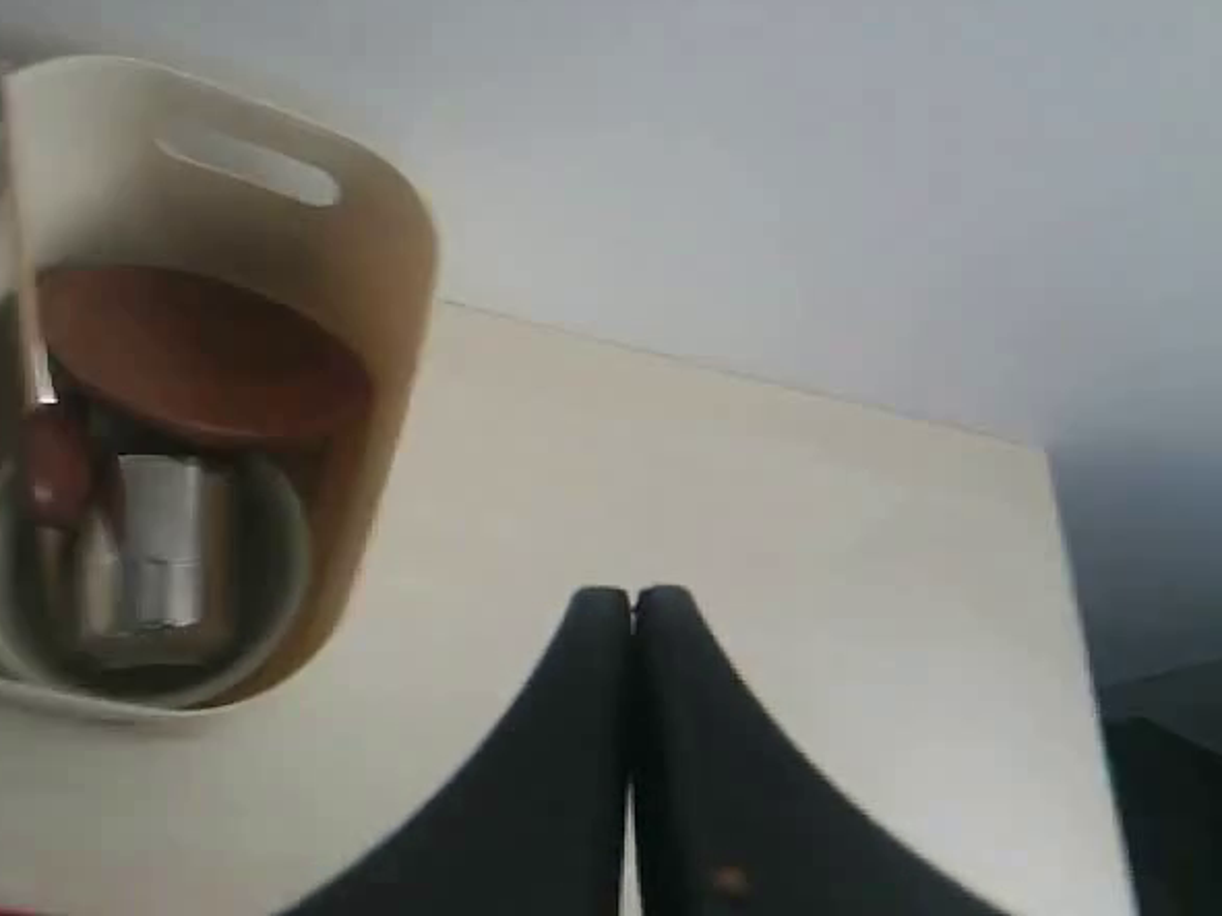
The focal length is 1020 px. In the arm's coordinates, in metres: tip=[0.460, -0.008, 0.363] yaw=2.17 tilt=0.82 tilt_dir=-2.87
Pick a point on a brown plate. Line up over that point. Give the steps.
Brown plate: at (205, 358)
Spot straight below the gripper: (310, 775)
Offset right in the picture ≈ -0.072 m
Offset up in the picture ≈ 0.171 m
Picture right, in the arm's axes = (cos(yaw), sin(yaw)) = (cos(2.17), sin(2.17)) = (-0.564, 0.826)
Picture up, in the arm's axes = (-sin(yaw), cos(yaw)) = (-0.826, -0.564)
Move = offset right · picture right + offset up · picture up = -0.072 · (-0.564, 0.826) + 0.171 · (-0.826, -0.564) = (-0.101, -0.156) m
New position = tip + move = (0.460, -0.008) + (-0.101, -0.156) = (0.359, -0.164) m
Length of the move = √((-0.101)² + (-0.156)²) = 0.186 m
Lined up before the move (within 0.02 m)? 0.186 ≥ 0.02, so no
